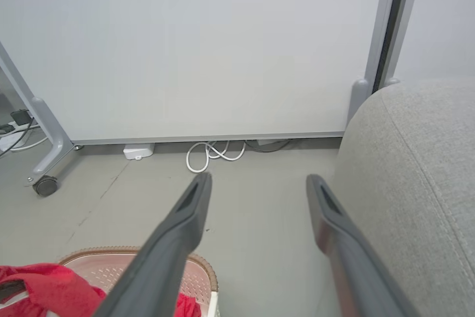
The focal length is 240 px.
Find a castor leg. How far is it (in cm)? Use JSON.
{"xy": [46, 184], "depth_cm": 70.9}
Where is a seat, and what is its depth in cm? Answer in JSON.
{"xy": [464, 190], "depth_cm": 19.1}
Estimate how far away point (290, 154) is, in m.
0.795
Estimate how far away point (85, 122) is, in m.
0.755
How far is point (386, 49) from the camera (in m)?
0.581
